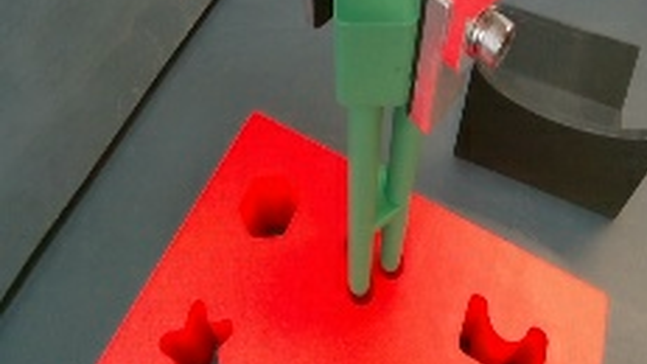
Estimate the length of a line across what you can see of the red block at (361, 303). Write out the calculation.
True span ≈ 25.1 cm
Edges: (135, 303), (606, 303)
Span in the image = 606 - 135 = 471 px
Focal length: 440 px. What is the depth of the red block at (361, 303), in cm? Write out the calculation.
Depth = focal length × true span / span in the image = 440 × 25.1 / 471 = 23.4 cm
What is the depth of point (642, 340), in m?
0.271
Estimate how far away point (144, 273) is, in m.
0.296
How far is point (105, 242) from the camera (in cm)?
30.7
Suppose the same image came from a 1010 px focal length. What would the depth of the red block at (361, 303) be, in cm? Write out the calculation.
Depth = focal length × true span / span in the image = 1010 × 25.1 / 471 = 53.8 cm
